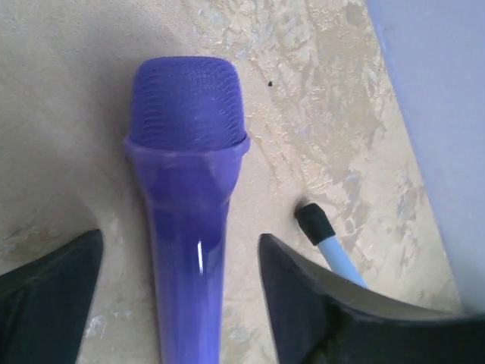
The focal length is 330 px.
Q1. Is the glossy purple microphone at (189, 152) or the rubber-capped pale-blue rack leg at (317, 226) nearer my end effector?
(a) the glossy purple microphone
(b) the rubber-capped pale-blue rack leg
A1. a

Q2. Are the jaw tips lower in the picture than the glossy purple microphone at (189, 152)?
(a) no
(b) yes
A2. b

